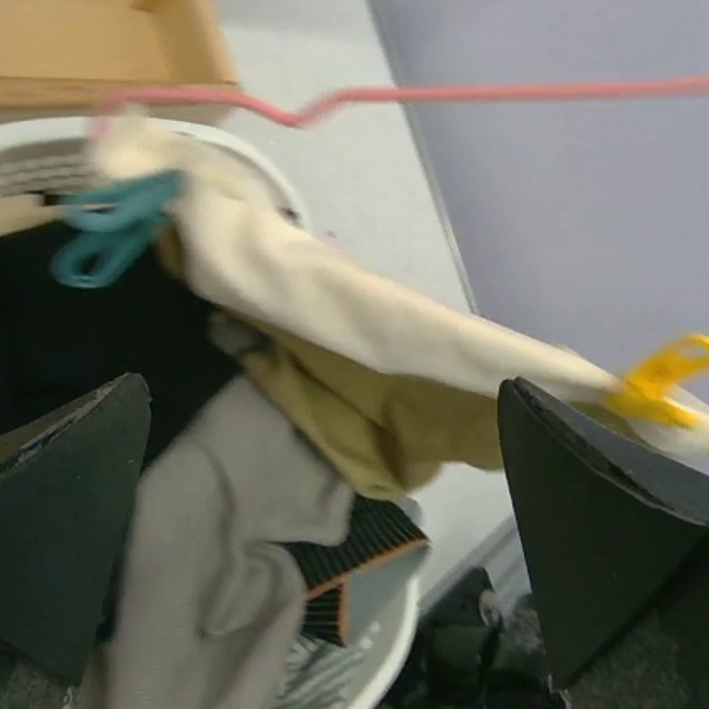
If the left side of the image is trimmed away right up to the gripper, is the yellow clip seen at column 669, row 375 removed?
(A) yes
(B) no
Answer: (B)
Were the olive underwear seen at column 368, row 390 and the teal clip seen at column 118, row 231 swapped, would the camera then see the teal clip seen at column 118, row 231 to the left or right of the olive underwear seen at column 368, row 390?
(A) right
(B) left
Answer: (A)
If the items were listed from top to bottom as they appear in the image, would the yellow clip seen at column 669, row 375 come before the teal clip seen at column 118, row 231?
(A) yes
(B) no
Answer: (B)
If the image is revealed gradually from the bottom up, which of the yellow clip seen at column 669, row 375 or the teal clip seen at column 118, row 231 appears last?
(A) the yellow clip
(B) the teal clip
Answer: (B)
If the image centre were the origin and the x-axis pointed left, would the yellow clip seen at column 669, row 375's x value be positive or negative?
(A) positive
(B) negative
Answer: (B)
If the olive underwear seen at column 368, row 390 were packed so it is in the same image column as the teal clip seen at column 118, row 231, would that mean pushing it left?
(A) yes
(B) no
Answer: (A)
